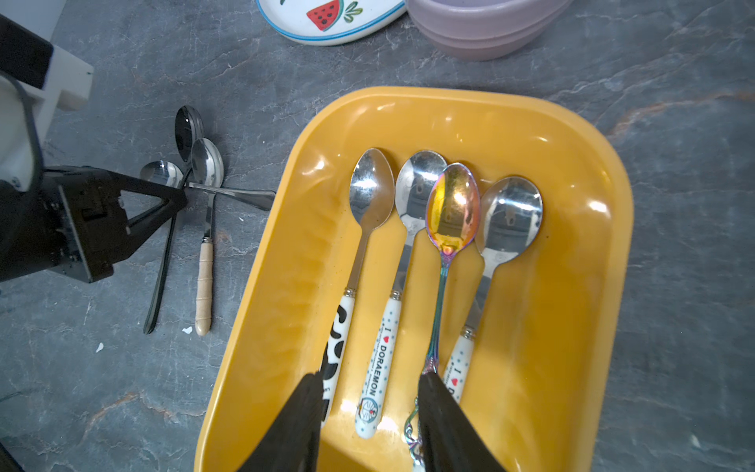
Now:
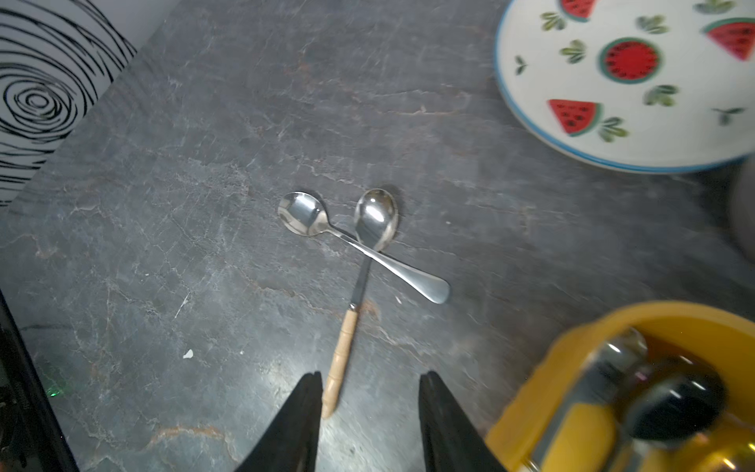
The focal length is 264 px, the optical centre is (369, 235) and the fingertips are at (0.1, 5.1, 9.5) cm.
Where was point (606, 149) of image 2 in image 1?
[349, 27]
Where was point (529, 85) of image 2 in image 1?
[292, 8]
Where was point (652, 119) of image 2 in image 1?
out of view
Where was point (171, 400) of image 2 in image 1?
[94, 390]
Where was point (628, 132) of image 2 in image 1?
[362, 8]
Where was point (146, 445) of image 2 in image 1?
[82, 436]
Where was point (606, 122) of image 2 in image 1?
[348, 8]
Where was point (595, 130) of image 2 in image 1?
[342, 17]
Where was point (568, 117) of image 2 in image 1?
[322, 18]
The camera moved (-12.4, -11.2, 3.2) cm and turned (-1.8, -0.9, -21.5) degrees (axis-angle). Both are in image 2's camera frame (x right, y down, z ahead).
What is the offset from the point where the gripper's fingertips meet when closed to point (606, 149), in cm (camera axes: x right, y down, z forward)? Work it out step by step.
Match in image 1: (349, 27)
Lens distortion: small
With the camera's turn undone = (349, 27) rotated by (1.8, 0.9, 21.5) degrees = (434, 21)
Disparity in x = 434 − 606 = -172 px
Pixels from centre = 434 − 369 = 65 px
Depth = (focal length × move right − pixels from centre × move ahead) / disparity = (264 × (-12.4) − 65 × 3.2) / (-172) = (-3273.6 − 208) / (-172) = -3481.6 / (-172) = 20.2 cm
Right of the camera ≈ 18.2 cm
Down from the camera ≈ -6.1 cm
Offset = (right, down, depth) − fingertips = (18.2, -6.1, 20.2) − (0.1, 5.1, 9.5) = (18.1, -11.2, 10.7) cm
If I closed now, would that point be between the fingertips? no
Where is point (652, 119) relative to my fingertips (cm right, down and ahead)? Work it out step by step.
Match in image 1: out of view, so can't triangulate
Depth by eye ≈ 19.4 cm
Right of the camera ≈ 20.9 cm
Down from the camera ≈ -7.9 cm
Offset = (right, down, depth) − fingertips = (20.9, -7.9, 19.4) − (0.1, 5.1, 9.5) = (20.8, -13.0, 9.9) cm
If I closed now, would that point be between the fingertips? no
